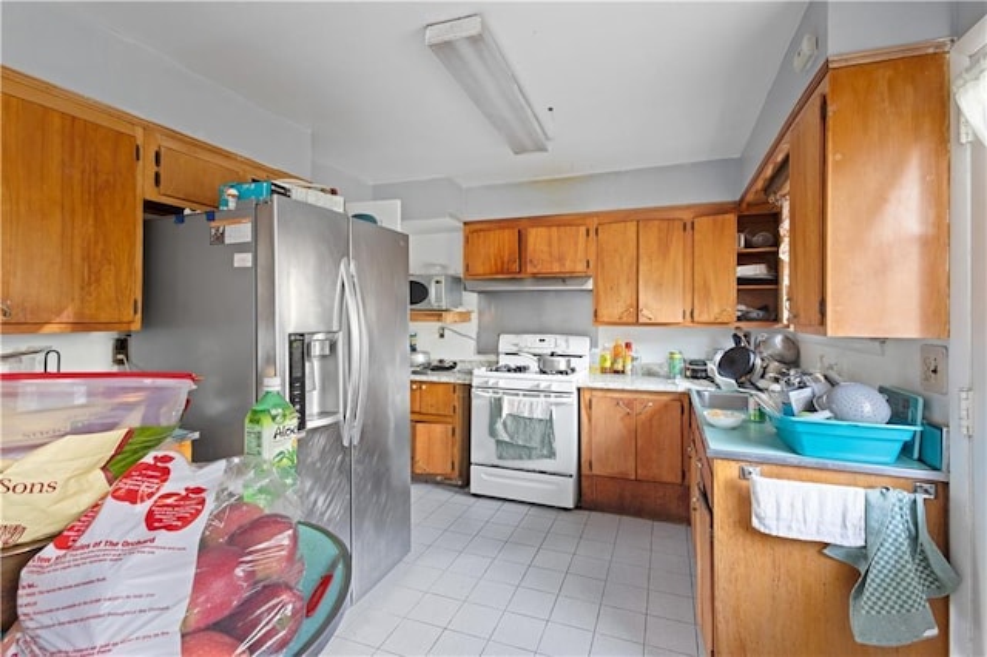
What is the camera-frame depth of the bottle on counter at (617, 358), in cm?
365.5
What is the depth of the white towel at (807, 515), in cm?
138.1
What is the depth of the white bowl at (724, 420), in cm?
189.2
